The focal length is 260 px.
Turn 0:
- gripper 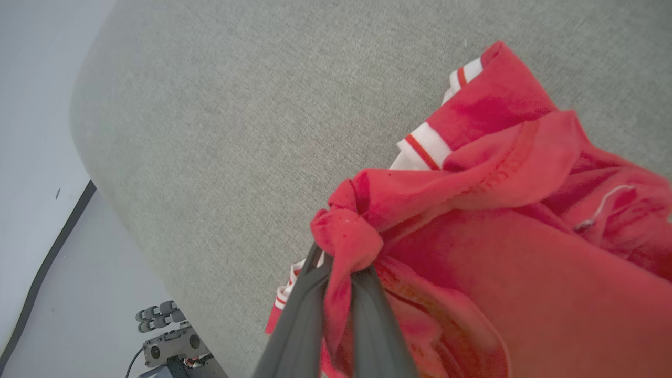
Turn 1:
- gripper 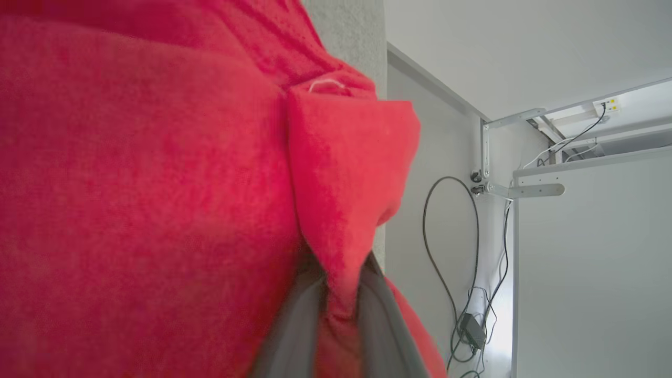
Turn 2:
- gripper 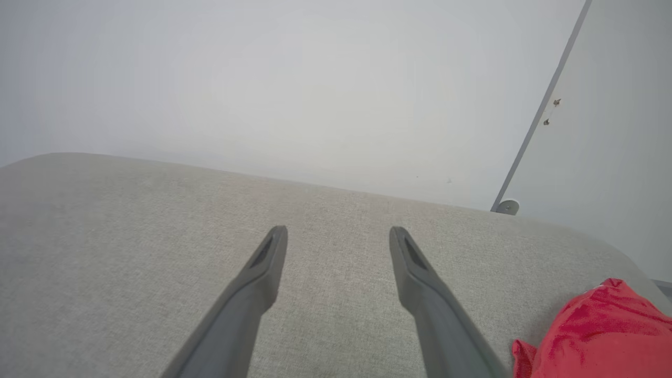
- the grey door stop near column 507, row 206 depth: 60.4 centimetres.
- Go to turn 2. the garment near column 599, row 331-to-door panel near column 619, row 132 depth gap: 27.4 centimetres.
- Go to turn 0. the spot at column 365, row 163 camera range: 16.0 centimetres.
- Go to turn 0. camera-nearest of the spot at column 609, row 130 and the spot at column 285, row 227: The spot at column 609, row 130.
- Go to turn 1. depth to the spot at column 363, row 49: 18.6 centimetres.
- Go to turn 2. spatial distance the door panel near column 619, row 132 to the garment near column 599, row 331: 49.6 centimetres.
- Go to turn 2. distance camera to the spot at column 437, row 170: 53.5 centimetres.
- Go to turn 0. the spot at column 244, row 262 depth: 20.0 centimetres.
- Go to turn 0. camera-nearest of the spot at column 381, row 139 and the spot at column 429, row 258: The spot at column 429, row 258.
